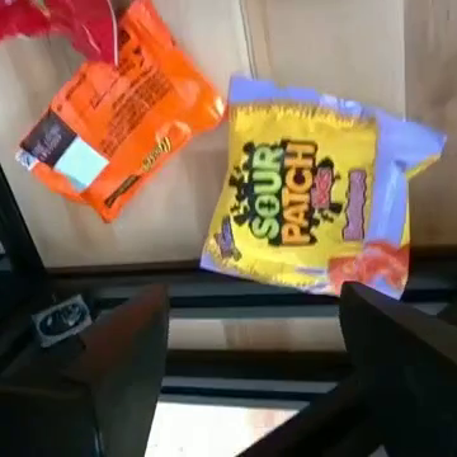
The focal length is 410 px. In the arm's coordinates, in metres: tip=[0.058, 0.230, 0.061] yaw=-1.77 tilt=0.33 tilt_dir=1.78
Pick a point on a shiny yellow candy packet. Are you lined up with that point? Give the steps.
Shiny yellow candy packet: pixel (316, 202)
Going straight down, the gripper lands at: (290, 219)
Error right in the image: about 0.009 m
Error up in the image: about 0.008 m
Image right, in the arm's axes = (cos(yaw), sin(yaw)) = (cos(-1.77), sin(-1.77)) = (-0.198, -0.980)
Image up, in the arm's axes = (-sin(yaw), cos(yaw)) = (0.980, -0.198)
Move = error right * image right + error up * image up = 0.009 * (-0.198, -0.980) + 0.008 * (0.980, -0.198) = (0.006, -0.010) m
Target = tip + move = (0.058, 0.230) + (0.006, -0.010) = (0.064, 0.220) m
Distance to move = sqrt(0.006^2 + (-0.010)^2) = 0.012 m
Lined up (within 0.02 m)? 0.012 < 0.02, so yes
